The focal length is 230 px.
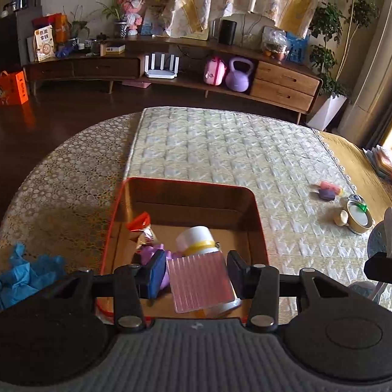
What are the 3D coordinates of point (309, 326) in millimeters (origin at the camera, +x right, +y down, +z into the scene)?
(32, 36, 50)

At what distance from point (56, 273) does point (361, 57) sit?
7.215 feet

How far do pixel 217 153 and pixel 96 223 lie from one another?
274mm

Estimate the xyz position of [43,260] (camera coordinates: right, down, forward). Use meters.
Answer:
(-0.198, 0.083, 0.236)

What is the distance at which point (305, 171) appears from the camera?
46.6cm

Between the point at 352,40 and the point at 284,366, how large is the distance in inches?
81.30

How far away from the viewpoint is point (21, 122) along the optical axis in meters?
1.284

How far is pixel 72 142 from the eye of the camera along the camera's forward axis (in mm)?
436

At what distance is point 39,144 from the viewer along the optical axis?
1139mm

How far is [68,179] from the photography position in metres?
0.364

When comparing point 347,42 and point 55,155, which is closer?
point 55,155

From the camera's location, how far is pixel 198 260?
0.143m

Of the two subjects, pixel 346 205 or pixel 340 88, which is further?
pixel 340 88

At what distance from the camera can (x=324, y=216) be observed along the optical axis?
0.384 metres

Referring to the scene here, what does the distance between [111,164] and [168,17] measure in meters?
1.548

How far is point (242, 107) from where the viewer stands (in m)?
1.659

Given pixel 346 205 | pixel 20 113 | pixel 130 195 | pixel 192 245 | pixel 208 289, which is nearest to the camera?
pixel 208 289

